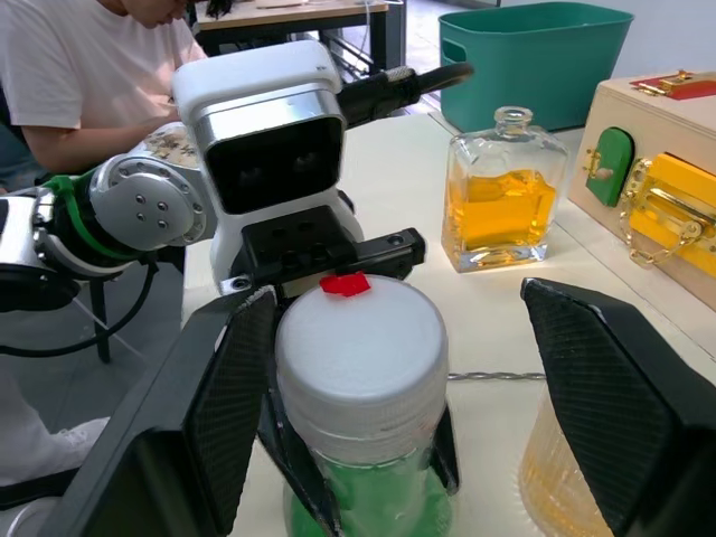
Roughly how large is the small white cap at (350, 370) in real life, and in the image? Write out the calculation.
Real span ≈ 3.8 cm
Edges: (278, 374), (447, 366)
Apparent span = √((447 − 278)² + (374 − 366)²) = 169 px
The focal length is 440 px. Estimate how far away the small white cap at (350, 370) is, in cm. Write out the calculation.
Distance = focal length × real span / apparent span = 440 × 3.8 / 169 = 9.9 cm
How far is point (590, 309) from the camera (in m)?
0.08
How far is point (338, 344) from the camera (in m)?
0.10
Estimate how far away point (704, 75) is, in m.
0.41
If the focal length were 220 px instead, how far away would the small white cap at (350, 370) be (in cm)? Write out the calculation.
Distance = focal length × real span / apparent span = 220 × 3.8 / 169 = 4.9 cm
